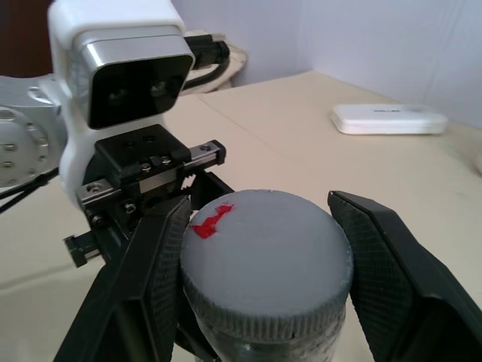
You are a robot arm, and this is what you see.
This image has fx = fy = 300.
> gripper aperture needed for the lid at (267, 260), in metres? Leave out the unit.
0.045
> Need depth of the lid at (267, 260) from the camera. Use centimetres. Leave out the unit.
7.8
